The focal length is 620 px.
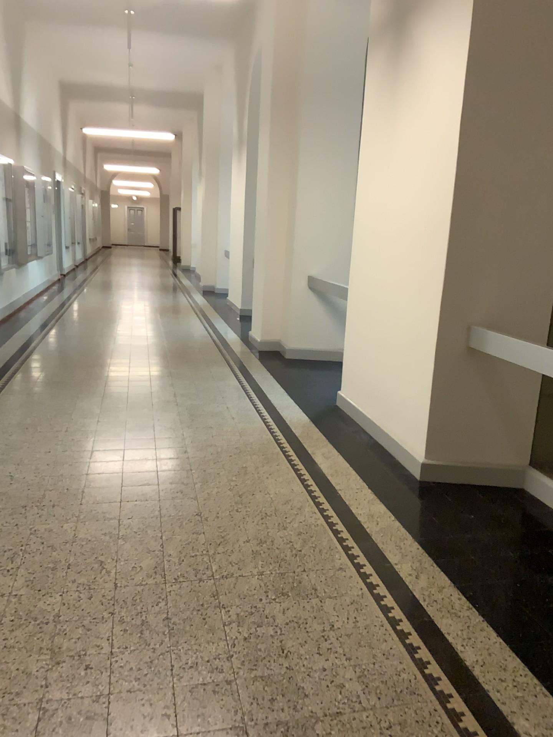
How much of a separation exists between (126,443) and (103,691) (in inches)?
89.2

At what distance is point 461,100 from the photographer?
3.27 metres

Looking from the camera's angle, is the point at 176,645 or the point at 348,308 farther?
the point at 348,308

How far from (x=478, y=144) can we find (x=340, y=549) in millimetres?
2244

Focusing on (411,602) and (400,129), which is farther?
(400,129)

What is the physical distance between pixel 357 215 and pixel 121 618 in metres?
3.35

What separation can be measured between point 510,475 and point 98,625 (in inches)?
97.9

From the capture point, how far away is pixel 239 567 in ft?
8.81

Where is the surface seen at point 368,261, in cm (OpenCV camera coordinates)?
(67, -77, 455)

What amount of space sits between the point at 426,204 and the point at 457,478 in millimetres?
1650

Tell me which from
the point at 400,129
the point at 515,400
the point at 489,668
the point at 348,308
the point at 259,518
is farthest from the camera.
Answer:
the point at 348,308

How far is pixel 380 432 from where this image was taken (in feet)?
14.6

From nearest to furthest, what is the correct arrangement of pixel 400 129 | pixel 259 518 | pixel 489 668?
pixel 489 668 → pixel 259 518 → pixel 400 129

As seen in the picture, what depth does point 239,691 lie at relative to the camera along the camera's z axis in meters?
1.97

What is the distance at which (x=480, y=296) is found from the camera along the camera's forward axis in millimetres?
3496

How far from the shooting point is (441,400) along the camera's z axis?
363 cm

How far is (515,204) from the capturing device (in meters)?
3.37

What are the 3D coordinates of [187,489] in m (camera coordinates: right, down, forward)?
(-0.51, 0.69, 3.44)

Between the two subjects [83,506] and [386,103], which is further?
[386,103]

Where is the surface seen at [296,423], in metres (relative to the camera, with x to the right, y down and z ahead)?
(0.14, 0.43, 4.66)

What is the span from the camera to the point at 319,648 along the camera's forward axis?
2.19m

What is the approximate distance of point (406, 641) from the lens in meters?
2.23

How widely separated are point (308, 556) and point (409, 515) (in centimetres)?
72
